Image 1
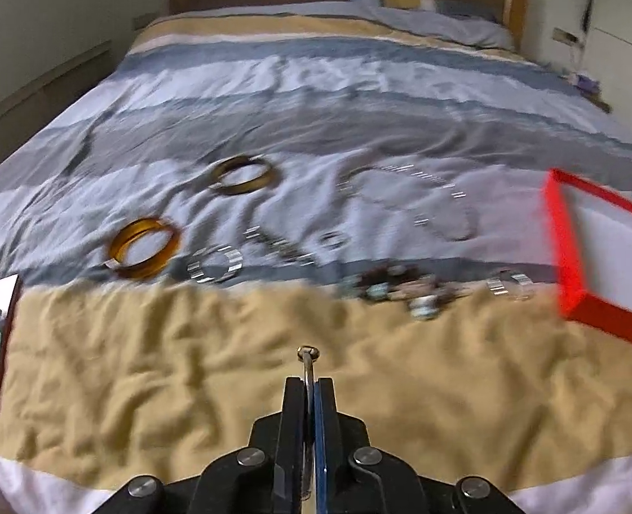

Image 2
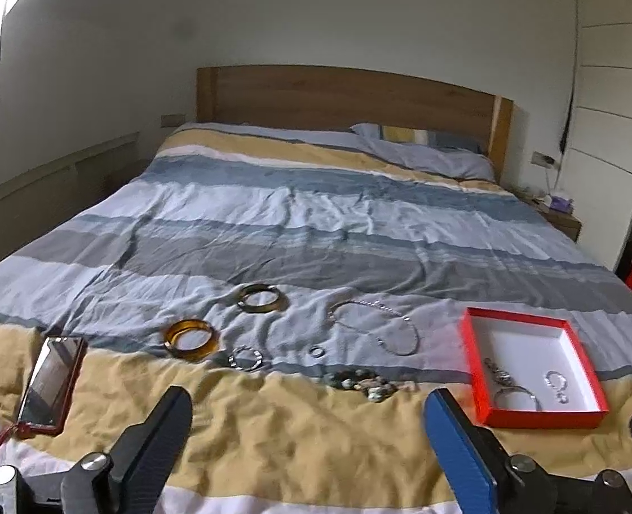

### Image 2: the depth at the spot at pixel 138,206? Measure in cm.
About 89.2 cm

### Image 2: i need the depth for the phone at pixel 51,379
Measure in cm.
About 34.2 cm

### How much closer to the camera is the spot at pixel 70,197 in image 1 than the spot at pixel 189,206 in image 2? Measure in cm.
53.2 cm

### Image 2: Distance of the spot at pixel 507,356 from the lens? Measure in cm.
About 45.9 cm

